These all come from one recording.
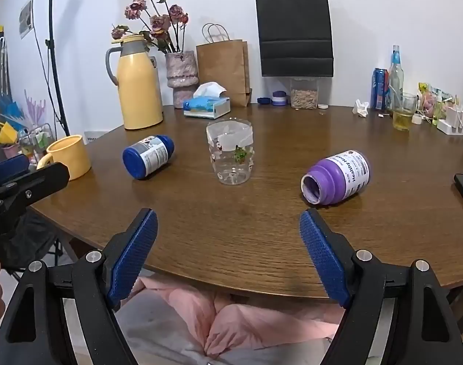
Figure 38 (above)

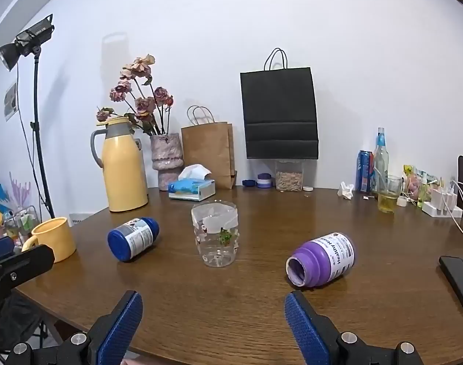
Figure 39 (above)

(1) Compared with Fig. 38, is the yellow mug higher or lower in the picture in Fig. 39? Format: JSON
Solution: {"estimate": "lower"}
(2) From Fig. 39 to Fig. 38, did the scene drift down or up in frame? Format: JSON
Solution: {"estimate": "up"}
